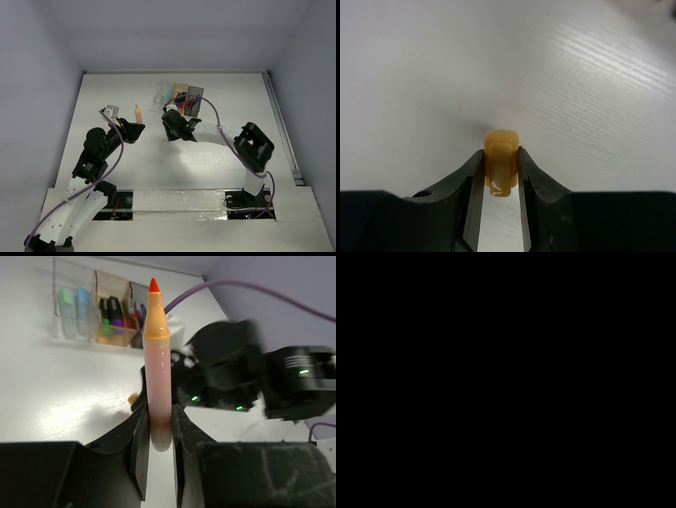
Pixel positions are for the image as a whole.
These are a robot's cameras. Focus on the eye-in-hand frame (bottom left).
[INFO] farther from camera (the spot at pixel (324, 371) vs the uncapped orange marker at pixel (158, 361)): spot at pixel (324, 371)
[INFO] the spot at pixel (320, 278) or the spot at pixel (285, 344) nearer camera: spot at pixel (320, 278)
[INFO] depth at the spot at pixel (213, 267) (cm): 88.7
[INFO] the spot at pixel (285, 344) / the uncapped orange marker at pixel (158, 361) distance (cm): 78.3
